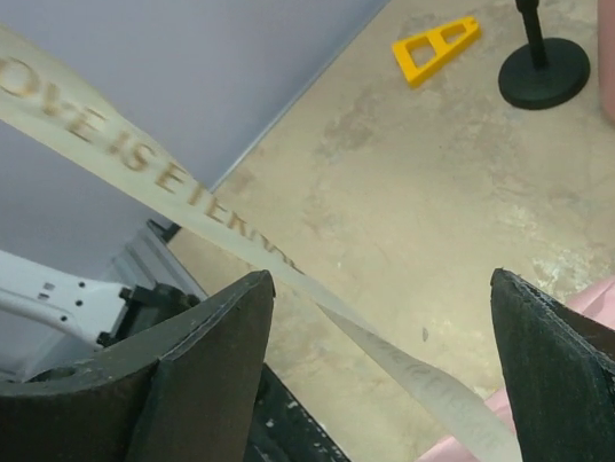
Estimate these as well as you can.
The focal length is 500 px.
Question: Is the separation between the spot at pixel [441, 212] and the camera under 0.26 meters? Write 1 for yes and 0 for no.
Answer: 0

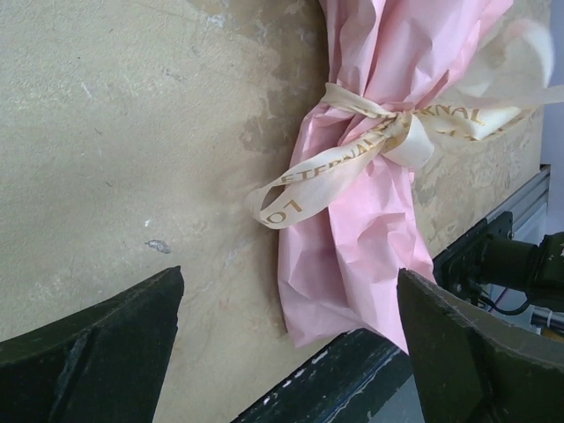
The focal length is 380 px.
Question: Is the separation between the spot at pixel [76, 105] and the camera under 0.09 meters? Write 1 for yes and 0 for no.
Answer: 0

